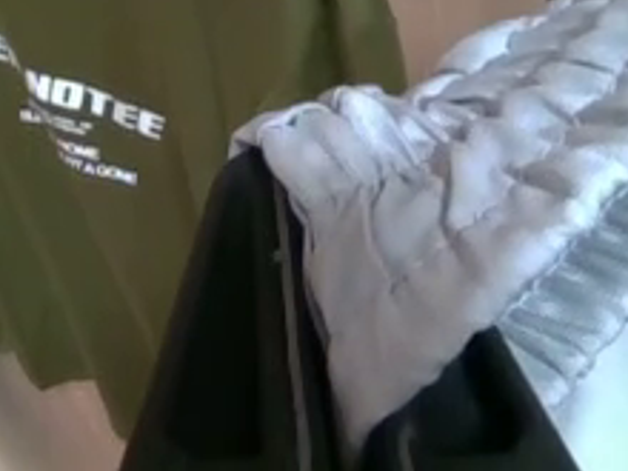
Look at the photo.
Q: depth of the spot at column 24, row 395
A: roughly 84.0 centimetres
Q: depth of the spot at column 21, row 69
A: roughly 49.0 centimetres
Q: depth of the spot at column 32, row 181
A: roughly 56.1 centimetres
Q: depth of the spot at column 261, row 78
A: roughly 38.1 centimetres
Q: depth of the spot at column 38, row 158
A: roughly 54.5 centimetres
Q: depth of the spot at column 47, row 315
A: roughly 70.1 centimetres
